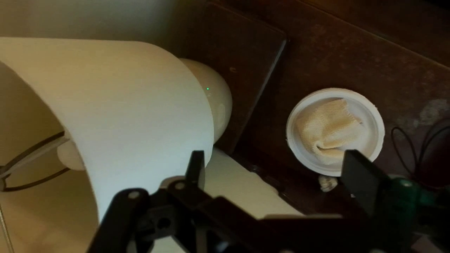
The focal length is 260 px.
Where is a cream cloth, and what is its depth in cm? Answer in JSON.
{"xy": [330, 128], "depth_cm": 71.0}
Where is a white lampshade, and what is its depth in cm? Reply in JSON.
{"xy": [121, 92], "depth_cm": 26.2}
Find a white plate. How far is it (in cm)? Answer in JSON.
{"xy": [363, 109], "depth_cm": 68.7}
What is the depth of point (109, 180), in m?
0.223
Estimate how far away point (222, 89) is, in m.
0.627
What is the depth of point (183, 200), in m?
0.105
